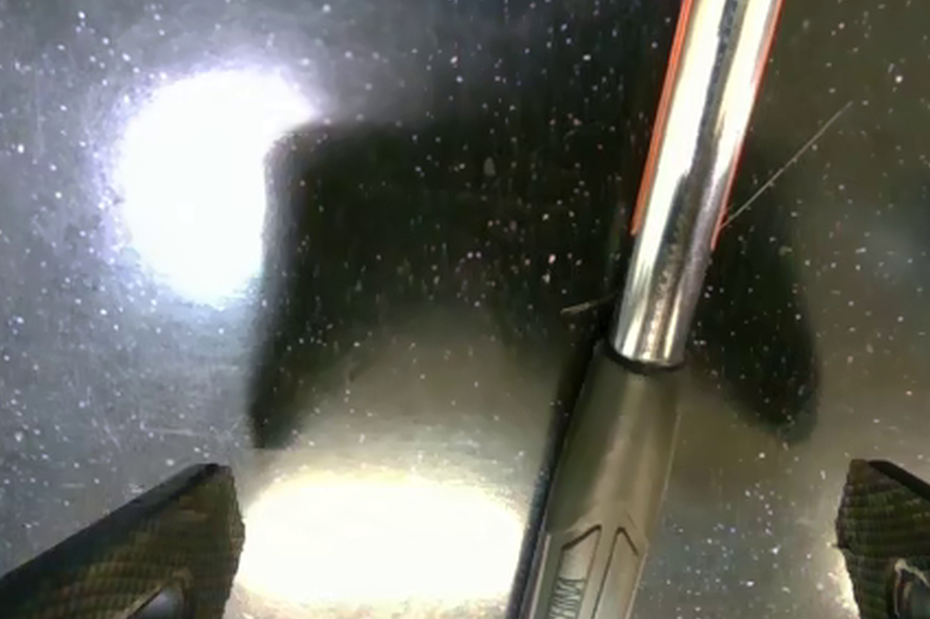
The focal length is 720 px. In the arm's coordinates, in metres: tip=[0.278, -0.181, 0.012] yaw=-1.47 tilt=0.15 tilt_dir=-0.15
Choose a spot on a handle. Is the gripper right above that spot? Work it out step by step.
Handle: pixel (620, 440)
Going straight down, the gripper lands at: (543, 473)
Error right in the picture ≈ 0.010 m
Error up in the picture ≈ 0.009 m
Picture right, in the arm's axes = (cos(yaw), sin(yaw)) = (cos(-1.47), sin(-1.47)) = (0.101, -0.995)
Picture up, in the arm's axes = (-sin(yaw), cos(yaw)) = (0.995, 0.101)
Move = error right × picture right + error up × picture up = 0.010 × (0.101, -0.995) + 0.009 × (0.995, 0.101) = (0.010, -0.009) m
Goal = tip + move = (0.278, -0.181) + (0.010, -0.009) = (0.288, -0.190) m
Distance to move = √(0.010² + (-0.009)²) = 0.013 m
Lined up (within 0.02 m)? 0.013 < 0.02, so yes
